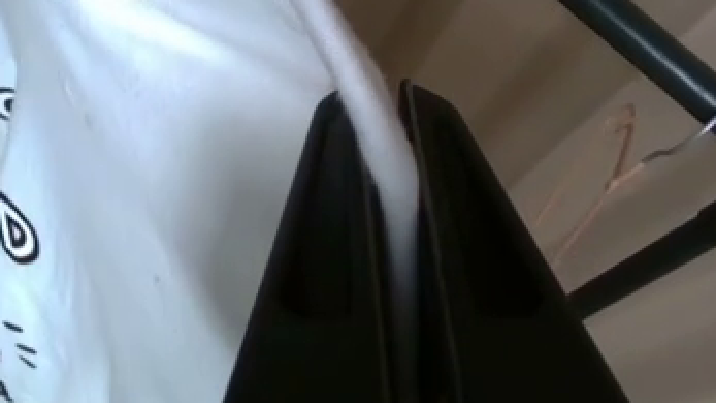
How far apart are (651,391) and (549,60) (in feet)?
1.839

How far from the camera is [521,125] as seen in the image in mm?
863

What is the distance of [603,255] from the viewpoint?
0.955 m

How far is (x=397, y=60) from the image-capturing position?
0.899 metres

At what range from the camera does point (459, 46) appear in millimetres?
826

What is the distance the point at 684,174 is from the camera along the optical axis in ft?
2.567

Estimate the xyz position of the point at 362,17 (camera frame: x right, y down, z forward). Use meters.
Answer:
(0.005, -0.248, 0.881)

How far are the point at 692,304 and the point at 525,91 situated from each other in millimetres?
365

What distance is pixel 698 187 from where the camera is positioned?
787 millimetres

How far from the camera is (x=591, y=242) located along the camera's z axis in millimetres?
952

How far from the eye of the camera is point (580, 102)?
78.9 centimetres

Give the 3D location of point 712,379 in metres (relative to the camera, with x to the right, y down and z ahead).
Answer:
(0.489, 0.243, 0.954)

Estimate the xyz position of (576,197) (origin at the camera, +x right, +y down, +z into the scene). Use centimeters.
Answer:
(29.1, -0.7, 90.1)

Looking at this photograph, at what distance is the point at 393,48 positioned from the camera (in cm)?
89.2
